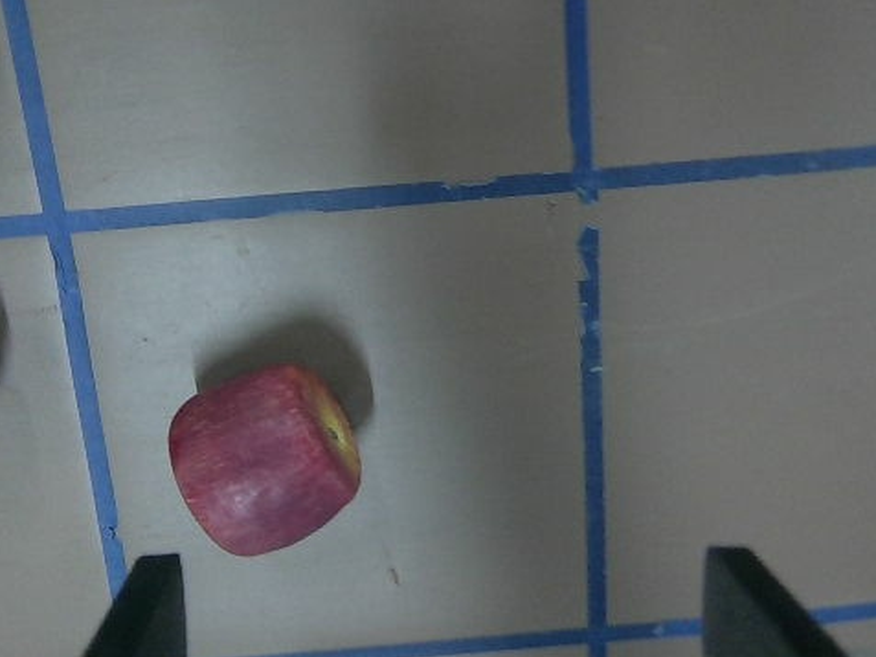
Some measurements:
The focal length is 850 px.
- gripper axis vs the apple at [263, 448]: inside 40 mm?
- Nope.
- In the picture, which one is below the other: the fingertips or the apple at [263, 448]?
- The fingertips.
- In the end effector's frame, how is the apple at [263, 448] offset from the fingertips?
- Left by 58 mm; down by 38 mm; forward by 180 mm.
